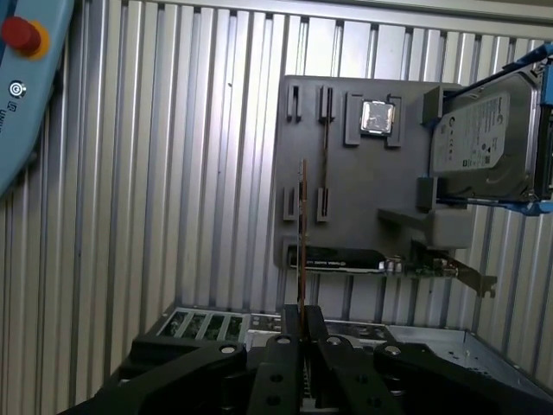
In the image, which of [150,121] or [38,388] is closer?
[150,121]

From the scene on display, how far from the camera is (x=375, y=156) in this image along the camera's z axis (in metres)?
0.380

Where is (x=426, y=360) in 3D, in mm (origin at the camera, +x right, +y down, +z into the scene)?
(45, 44, 101)

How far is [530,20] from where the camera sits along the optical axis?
1.249 ft

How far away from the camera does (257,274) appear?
0.395 meters

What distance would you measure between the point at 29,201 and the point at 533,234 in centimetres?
58.5

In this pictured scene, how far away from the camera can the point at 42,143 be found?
1.244ft

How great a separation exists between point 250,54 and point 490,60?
10.63 inches

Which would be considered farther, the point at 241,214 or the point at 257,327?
the point at 241,214

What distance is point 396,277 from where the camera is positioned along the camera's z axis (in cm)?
39.9

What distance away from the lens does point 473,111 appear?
303mm

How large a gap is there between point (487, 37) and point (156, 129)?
1.261ft

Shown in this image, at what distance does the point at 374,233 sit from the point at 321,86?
172 mm

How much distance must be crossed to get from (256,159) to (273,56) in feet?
0.376

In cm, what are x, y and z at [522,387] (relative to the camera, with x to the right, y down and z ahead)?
(22.1, 15.9, 30.4)

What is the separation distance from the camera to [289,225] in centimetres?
38.4

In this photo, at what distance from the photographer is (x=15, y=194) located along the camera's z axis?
384 millimetres

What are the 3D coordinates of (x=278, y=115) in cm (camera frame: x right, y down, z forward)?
(0.2, -10.6, 37.8)

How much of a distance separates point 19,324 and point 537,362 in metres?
0.621

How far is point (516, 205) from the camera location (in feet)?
0.831

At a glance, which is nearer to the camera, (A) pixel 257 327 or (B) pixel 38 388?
(A) pixel 257 327
